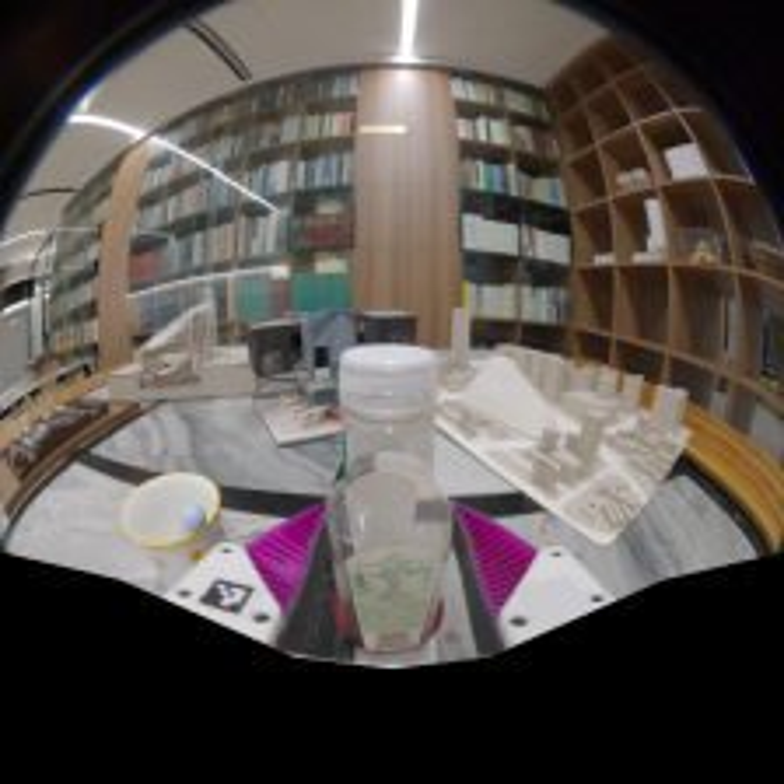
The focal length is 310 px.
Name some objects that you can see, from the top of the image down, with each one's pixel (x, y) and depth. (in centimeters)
wooden shelf: [586, 180], 167.0 cm
bookcase: [516, 229], 190.1 cm
wooden shelf: [593, 236], 183.0 cm
white architectural model: [183, 358], 67.4 cm
wooden shelf: [645, 362], 158.4 cm
white architectural model: [288, 418], 57.9 cm
white architectural model: [572, 439], 43.0 cm
white cup: [148, 516], 18.5 cm
light blue ball: [190, 516], 15.4 cm

